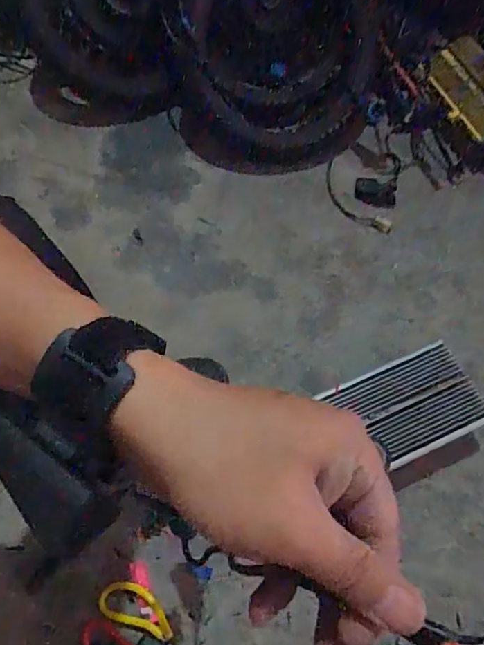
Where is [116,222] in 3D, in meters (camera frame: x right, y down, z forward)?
(-0.221, -0.176, 0.878)

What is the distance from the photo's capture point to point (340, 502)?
0.194 meters

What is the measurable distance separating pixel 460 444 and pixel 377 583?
0.673 m

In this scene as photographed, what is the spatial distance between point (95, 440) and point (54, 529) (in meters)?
0.584

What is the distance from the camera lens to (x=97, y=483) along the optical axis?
19.9cm

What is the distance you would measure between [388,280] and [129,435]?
2.531 feet

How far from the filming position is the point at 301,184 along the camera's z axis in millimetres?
948

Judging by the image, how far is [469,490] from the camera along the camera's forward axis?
2.494 ft

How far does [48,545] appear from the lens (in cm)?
67.4

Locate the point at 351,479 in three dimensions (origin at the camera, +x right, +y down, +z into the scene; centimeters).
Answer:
(4.2, 6.1, 19.2)

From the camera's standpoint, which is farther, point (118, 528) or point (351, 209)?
point (351, 209)

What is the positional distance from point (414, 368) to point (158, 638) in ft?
1.688

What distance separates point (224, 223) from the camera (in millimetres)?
902

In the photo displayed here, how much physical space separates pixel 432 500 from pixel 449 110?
70.7 centimetres

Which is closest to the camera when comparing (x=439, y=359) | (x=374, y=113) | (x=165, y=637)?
(x=165, y=637)

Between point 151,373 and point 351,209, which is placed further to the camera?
point 351,209

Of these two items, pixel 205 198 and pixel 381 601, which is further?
pixel 205 198

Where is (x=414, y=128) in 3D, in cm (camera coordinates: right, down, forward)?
(32.4, -36.6, 99.7)

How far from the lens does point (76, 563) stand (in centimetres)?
66.8

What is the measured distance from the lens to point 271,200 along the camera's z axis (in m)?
0.931

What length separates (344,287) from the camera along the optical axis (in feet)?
2.868

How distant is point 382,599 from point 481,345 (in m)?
0.745

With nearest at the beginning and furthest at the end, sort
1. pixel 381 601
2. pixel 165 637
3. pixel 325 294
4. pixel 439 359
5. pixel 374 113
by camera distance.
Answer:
pixel 381 601 < pixel 165 637 < pixel 439 359 < pixel 325 294 < pixel 374 113
